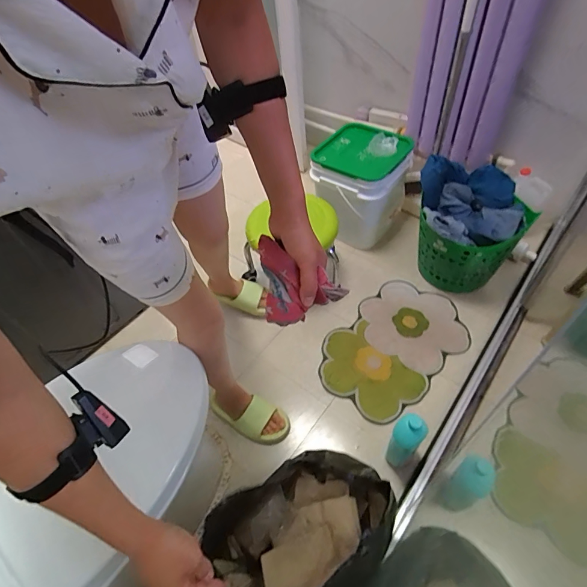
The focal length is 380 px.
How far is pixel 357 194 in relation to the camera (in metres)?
1.269

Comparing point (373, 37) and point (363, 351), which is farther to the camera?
point (373, 37)

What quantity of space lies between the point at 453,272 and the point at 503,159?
44.0cm

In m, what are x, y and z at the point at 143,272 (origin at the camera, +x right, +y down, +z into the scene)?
(-0.247, -0.035, 0.620)

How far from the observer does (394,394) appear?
3.732 ft

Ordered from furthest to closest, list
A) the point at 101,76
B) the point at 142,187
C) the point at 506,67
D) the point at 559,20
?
the point at 506,67
the point at 559,20
the point at 142,187
the point at 101,76

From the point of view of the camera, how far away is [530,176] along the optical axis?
1.275 metres

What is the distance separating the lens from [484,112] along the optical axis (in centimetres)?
123.6

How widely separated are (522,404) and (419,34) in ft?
3.970

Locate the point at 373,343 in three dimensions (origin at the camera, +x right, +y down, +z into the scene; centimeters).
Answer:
(26.4, 16.7, 124.9)

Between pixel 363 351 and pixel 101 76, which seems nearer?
pixel 101 76

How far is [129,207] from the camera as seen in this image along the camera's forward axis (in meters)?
0.533

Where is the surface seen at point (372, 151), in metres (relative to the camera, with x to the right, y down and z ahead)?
(0.276, -0.494, 1.314)

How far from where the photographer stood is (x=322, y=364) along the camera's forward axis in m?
1.234

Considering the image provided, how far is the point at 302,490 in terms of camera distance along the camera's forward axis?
30.16 inches

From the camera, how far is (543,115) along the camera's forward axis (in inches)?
45.17

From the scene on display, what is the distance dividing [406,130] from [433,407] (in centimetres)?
104.5

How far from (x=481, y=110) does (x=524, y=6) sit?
0.281m

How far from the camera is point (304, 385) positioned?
1.215 metres

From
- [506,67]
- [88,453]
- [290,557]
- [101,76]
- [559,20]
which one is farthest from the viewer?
[506,67]

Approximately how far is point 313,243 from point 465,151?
1102 millimetres

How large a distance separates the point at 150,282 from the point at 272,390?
2.278 feet

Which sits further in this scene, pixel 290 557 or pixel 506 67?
pixel 506 67
